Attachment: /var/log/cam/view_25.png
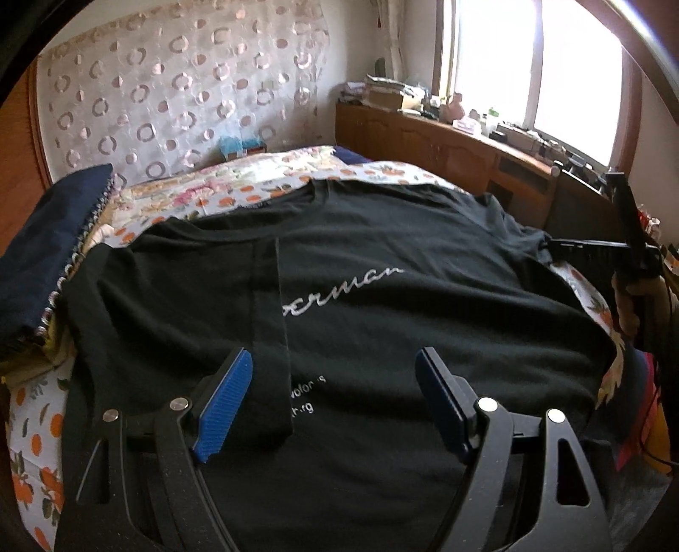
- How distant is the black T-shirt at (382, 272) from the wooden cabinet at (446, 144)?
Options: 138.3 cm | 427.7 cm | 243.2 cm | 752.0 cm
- 138.3 cm
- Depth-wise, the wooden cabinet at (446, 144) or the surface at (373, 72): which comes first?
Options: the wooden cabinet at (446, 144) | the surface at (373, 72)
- the wooden cabinet at (446, 144)
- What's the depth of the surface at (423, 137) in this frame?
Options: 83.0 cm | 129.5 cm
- 129.5 cm
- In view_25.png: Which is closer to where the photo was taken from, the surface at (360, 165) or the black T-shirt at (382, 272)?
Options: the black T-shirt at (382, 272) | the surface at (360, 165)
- the black T-shirt at (382, 272)
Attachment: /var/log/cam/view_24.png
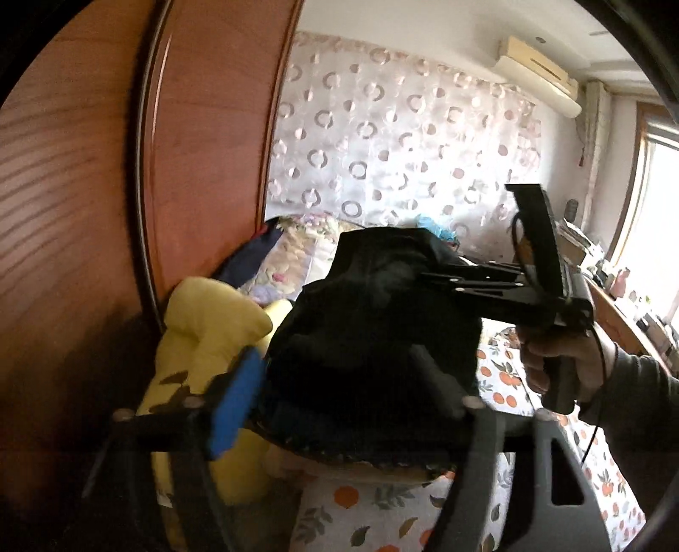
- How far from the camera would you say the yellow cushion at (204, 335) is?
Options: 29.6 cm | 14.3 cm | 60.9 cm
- 29.6 cm
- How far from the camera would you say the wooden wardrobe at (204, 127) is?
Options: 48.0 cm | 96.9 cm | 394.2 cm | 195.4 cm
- 48.0 cm
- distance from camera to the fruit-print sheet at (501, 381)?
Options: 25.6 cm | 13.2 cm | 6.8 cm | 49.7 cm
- 25.6 cm
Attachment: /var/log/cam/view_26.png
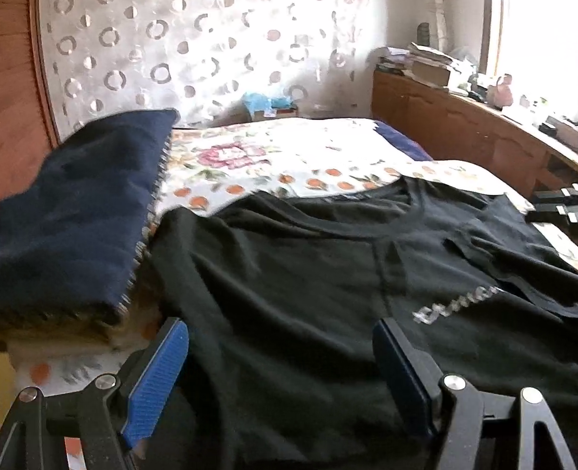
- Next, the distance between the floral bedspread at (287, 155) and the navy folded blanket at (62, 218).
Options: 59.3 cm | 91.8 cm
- 91.8 cm
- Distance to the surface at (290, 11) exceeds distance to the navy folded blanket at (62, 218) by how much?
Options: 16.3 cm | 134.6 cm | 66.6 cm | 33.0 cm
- 134.6 cm
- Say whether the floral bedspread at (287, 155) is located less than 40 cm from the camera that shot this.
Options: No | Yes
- No
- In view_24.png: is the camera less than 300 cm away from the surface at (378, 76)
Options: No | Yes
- Yes
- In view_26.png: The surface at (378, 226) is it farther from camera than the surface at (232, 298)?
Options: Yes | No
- Yes
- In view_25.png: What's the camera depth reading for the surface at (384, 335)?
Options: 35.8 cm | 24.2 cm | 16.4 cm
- 16.4 cm
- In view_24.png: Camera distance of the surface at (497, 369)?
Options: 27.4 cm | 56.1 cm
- 27.4 cm
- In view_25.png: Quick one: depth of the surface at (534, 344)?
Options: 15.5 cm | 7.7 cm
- 15.5 cm
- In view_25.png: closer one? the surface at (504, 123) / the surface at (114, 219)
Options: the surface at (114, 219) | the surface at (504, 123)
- the surface at (114, 219)
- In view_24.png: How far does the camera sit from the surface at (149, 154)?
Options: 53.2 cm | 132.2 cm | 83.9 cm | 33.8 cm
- 33.8 cm
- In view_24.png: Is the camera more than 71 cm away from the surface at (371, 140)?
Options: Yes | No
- Yes
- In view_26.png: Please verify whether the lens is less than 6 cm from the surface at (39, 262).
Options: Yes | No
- No
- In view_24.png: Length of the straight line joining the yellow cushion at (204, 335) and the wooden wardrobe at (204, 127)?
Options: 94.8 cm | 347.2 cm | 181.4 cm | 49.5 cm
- 49.5 cm
